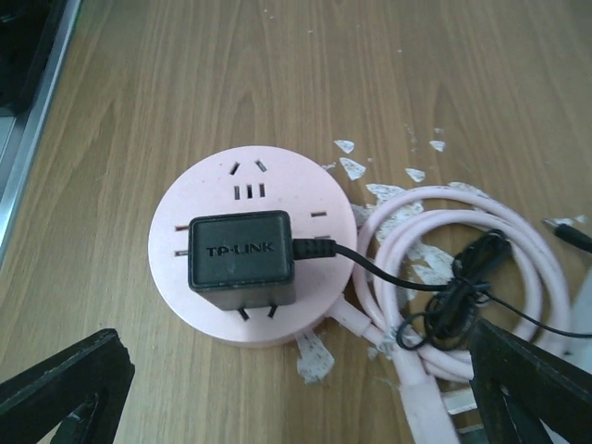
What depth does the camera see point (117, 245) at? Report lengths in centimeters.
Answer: 20.3 centimeters.
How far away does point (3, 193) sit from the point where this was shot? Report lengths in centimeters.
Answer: 21.7 centimeters.
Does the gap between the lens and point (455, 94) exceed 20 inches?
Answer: Nope.
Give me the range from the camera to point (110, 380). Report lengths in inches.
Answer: 3.4 inches.
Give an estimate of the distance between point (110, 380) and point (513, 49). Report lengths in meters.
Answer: 0.313 meters.
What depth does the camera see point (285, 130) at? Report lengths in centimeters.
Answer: 23.3 centimeters.
